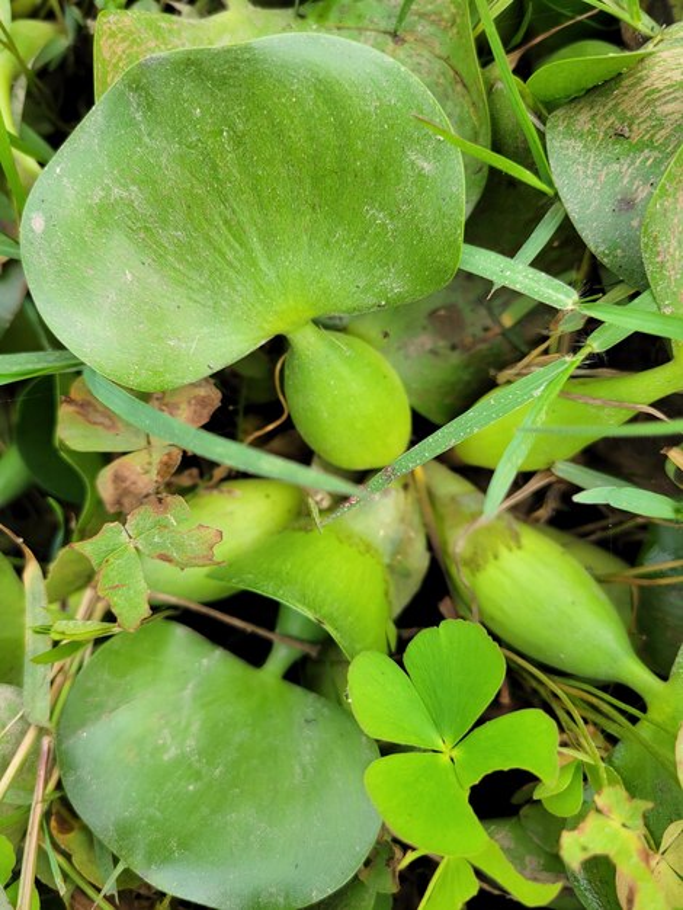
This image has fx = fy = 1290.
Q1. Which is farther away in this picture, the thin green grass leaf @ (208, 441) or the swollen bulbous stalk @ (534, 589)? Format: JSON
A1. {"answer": "swollen bulbous stalk"}

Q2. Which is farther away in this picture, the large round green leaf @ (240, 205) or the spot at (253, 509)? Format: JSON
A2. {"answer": "spot at (253, 509)"}

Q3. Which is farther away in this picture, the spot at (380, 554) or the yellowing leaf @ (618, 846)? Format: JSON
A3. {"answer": "spot at (380, 554)"}

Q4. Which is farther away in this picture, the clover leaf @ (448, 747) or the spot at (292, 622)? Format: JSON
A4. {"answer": "spot at (292, 622)"}

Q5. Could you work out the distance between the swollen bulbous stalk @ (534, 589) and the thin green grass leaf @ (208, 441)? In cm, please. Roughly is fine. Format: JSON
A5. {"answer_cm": 7}

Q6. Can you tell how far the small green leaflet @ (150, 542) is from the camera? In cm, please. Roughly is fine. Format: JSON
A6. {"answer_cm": 22}

